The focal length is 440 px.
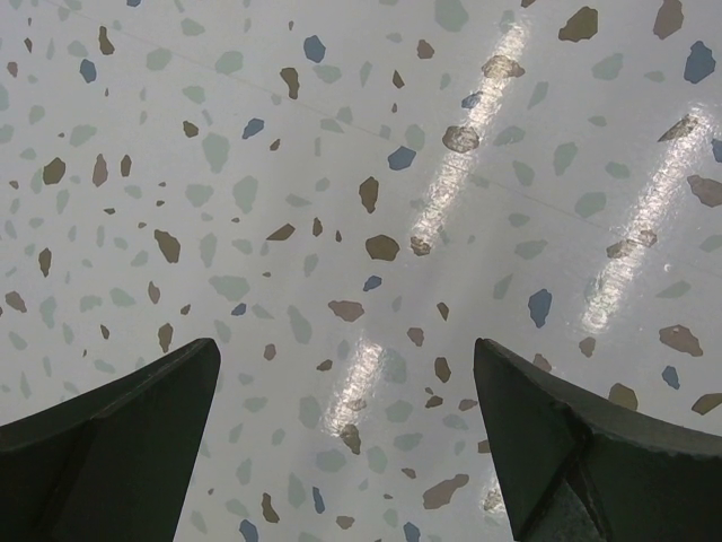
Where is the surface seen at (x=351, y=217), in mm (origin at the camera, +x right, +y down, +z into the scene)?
(-9, -32, 248)

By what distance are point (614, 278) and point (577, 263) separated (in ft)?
0.062

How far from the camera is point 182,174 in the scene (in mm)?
272

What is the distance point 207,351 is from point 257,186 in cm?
14.5

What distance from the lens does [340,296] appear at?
0.827 ft

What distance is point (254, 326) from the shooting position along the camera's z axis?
26.6 centimetres

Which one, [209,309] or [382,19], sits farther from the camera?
[209,309]

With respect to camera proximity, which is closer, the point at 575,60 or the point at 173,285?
the point at 575,60

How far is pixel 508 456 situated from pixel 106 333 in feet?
0.909

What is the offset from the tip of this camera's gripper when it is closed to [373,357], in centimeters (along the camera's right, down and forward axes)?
(1.1, 2.2, 10.1)

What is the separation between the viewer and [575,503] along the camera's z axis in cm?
7.8

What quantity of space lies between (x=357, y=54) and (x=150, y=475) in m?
0.224

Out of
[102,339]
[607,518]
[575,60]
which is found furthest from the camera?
[102,339]

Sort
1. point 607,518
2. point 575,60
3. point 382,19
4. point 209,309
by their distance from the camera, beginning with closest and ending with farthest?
point 607,518 → point 575,60 → point 382,19 → point 209,309

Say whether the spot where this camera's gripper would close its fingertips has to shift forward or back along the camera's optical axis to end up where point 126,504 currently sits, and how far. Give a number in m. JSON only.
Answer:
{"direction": "back", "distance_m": 0.057}

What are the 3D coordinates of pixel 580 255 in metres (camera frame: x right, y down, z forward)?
(0.107, -0.009, 0.221)

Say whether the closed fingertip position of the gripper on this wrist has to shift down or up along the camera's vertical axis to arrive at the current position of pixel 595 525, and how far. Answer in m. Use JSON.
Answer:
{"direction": "down", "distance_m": 0.017}

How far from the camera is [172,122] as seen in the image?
0.892 ft

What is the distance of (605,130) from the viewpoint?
21.5cm

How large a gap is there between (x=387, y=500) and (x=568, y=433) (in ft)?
0.656

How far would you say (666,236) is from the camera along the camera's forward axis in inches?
8.31

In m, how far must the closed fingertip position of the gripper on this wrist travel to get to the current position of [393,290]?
0.100

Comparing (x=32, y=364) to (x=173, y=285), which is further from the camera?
(x=32, y=364)

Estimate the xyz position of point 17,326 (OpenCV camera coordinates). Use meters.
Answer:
(-0.251, 0.037, 0.310)

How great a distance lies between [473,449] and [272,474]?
12.3 cm

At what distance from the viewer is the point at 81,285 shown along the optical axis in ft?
0.968

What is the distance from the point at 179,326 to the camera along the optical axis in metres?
0.278
